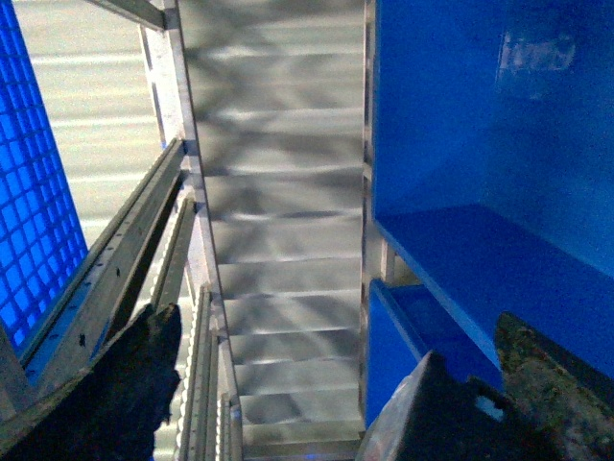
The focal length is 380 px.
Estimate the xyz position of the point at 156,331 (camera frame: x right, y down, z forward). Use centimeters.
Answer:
(-3.4, 2.2, 8.6)

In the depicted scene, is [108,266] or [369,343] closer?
[108,266]

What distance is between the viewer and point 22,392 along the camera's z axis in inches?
7.83

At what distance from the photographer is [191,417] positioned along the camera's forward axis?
2.631ft

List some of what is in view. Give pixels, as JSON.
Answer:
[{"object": "metal rails", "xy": [144, 240]}]

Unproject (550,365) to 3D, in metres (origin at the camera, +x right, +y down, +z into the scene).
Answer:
(0.049, 0.026, 0.076)

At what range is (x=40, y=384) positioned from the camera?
24.9cm

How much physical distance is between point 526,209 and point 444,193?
0.115 m

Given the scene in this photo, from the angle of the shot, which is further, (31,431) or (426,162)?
(426,162)

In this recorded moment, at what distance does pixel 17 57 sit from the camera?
35.1cm

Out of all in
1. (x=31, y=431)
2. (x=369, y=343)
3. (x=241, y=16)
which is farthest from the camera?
(x=241, y=16)

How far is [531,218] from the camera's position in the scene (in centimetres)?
48.6

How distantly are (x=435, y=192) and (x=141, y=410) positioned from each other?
0.552 meters

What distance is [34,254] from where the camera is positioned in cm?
33.7

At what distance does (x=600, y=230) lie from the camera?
0.395 meters

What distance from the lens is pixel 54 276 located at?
1.183 feet

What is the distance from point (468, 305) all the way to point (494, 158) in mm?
286

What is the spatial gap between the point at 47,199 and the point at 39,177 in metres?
0.022
